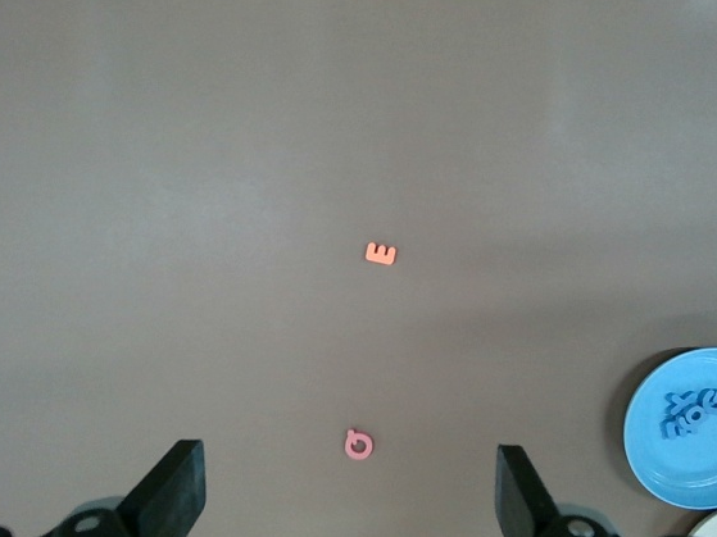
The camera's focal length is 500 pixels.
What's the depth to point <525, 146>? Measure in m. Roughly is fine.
0.56 m
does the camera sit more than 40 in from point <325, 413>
No
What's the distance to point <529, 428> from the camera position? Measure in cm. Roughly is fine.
59 cm
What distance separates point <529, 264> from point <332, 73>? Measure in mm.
312 mm
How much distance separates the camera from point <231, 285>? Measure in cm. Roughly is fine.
58 cm
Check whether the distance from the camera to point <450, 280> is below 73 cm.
Yes
